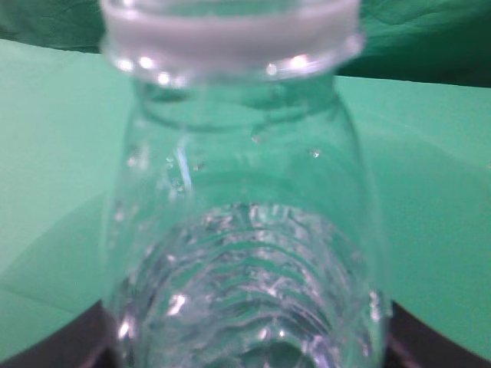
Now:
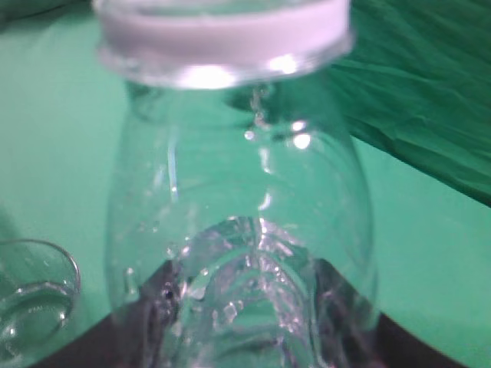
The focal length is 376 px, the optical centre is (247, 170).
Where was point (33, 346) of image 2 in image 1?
out of view
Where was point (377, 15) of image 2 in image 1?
out of view
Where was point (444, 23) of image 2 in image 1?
out of view
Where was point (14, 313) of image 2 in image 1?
out of view
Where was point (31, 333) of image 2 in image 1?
out of view
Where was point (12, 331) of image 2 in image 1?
out of view
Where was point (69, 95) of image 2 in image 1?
out of view
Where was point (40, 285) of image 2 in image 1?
out of view
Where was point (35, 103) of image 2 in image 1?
out of view
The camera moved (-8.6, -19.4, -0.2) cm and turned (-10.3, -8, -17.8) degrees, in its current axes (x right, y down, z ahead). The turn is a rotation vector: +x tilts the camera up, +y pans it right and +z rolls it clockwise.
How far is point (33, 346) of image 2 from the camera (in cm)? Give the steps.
Same point in image 1: out of view, so can't triangulate
Depth by eye ≈ 26.7 cm
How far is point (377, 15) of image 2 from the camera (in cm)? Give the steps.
Same point in image 1: out of view, so can't triangulate
Depth by eye ≈ 40.8 cm
